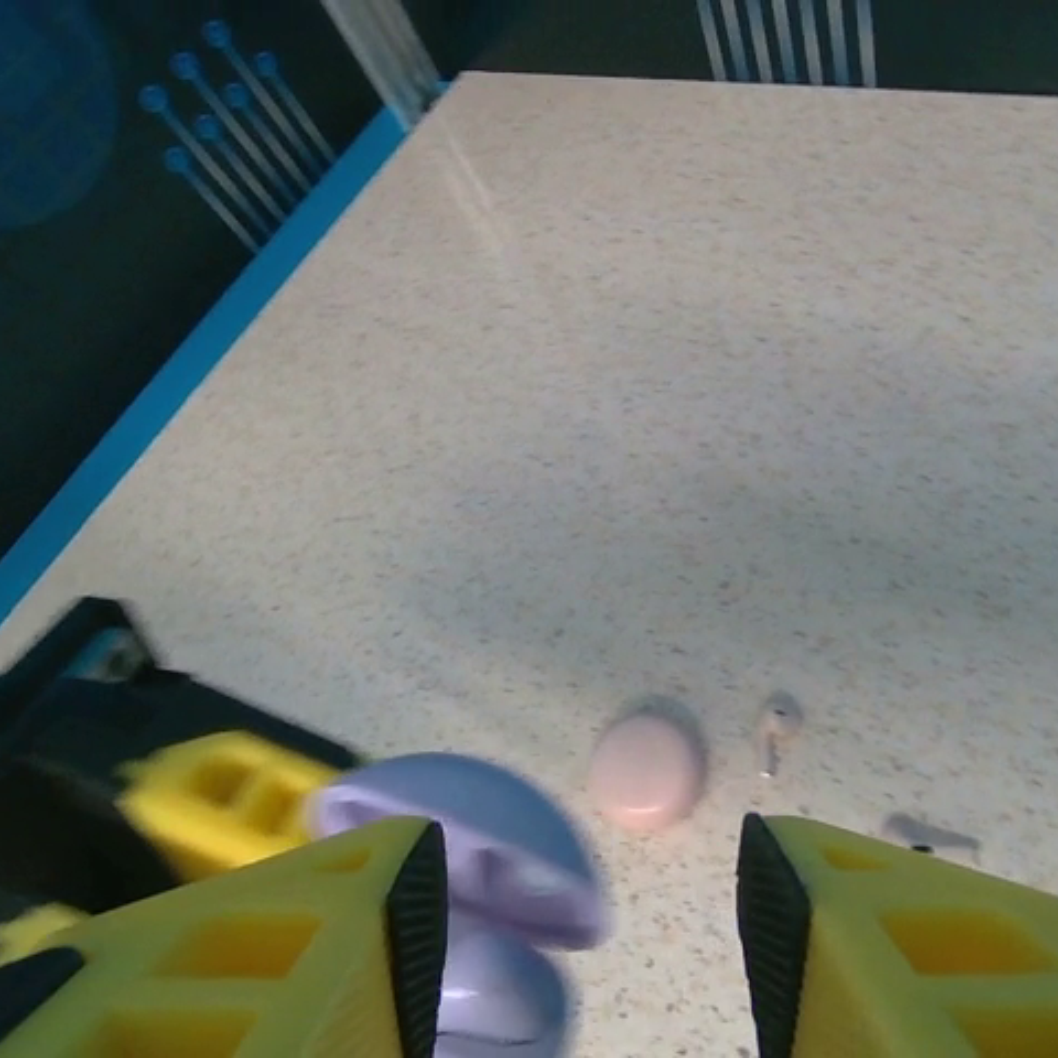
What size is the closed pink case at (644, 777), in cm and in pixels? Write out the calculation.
True size: about 4.8 cm
Edge pixels: (620, 825), (673, 721)
Size in pixels = sqrt((673 - 620)^2 + (825 - 721)^2) = 117 px
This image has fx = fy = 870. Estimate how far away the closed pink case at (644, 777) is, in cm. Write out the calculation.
Depth = focal length * true size / size in pixels = 870 * 4.8 / 117 = 35.7 cm
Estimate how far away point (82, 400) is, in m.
0.671
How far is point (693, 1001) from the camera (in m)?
0.326
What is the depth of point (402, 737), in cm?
43.3
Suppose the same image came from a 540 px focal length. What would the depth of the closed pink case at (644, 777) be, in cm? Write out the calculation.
Depth = focal length * true size / size in pixels = 540 * 4.8 / 117 = 22.2 cm
